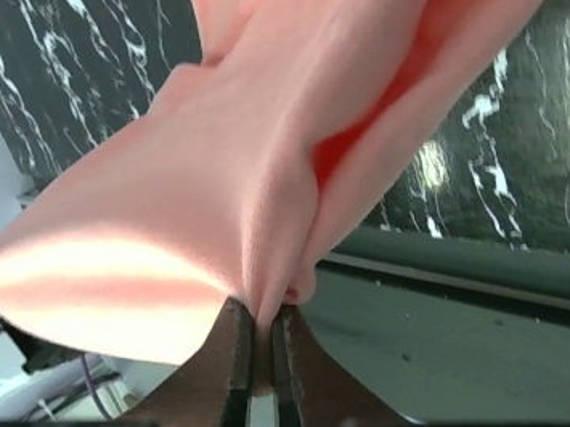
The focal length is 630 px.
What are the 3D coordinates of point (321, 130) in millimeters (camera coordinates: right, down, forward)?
(9, -19, 148)

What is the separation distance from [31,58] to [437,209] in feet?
1.485

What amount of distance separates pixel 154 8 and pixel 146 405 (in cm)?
40.2

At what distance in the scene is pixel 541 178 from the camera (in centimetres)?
29.9

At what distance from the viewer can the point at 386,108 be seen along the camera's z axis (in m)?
0.166

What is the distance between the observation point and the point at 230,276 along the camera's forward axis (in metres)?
0.137

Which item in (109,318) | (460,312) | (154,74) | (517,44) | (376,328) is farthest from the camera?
(154,74)

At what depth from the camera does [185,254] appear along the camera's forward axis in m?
0.153

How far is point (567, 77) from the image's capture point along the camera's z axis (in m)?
0.267

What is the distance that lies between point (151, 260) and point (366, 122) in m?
0.067

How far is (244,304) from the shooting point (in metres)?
0.133

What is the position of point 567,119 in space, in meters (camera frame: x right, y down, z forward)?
(0.123, -0.041, 0.276)

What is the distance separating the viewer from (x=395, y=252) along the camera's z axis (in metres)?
0.394

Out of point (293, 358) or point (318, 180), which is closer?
point (293, 358)

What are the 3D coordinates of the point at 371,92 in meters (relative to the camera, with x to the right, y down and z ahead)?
(0.022, -0.031, 0.160)

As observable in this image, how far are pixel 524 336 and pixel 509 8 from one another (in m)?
0.209

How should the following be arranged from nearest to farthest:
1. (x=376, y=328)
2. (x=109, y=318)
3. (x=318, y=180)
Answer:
(x=318, y=180)
(x=109, y=318)
(x=376, y=328)

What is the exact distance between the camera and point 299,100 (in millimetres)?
151

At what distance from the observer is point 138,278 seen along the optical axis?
0.575 ft

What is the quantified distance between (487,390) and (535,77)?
0.206 m

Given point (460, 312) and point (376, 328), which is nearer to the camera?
point (460, 312)

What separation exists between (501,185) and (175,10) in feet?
0.806

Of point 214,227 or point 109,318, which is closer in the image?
point 214,227
